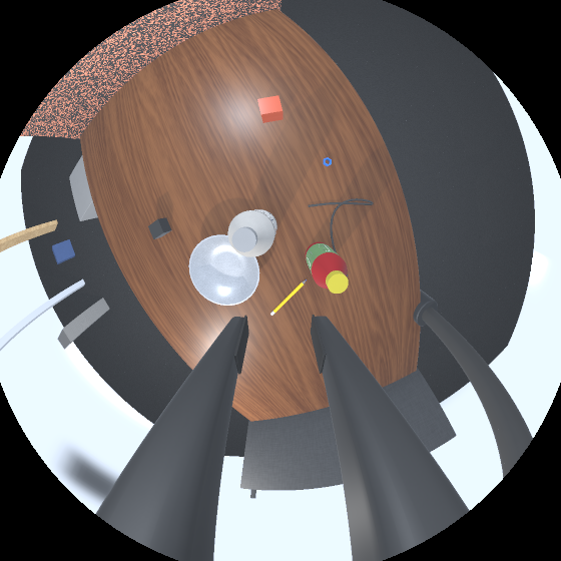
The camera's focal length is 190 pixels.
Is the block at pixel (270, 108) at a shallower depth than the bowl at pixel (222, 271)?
yes
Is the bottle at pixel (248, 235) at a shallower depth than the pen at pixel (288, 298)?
yes
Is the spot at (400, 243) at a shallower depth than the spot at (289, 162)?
no
